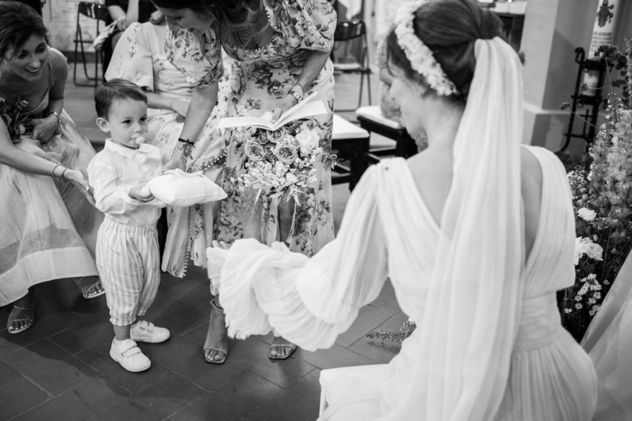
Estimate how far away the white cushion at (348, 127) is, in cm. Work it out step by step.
Edges: (331, 134), (369, 134)
True size ≈ 27.3 cm
Size in the image = 369 - 331 = 38 px
Focal length ≈ 610 px
Distance = focal length * true size / size in the image = 610 * 27.3 / 38 = 438.2 cm
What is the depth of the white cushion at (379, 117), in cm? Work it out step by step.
Edges: (355, 112), (402, 127)
True size ≈ 39.8 cm
Size in the image = sqrt((402 - 355)^2 + (127 - 112)^2) = 49 px
Distance = focal length * true size / size in the image = 610 * 39.8 / 49 = 495.5 cm
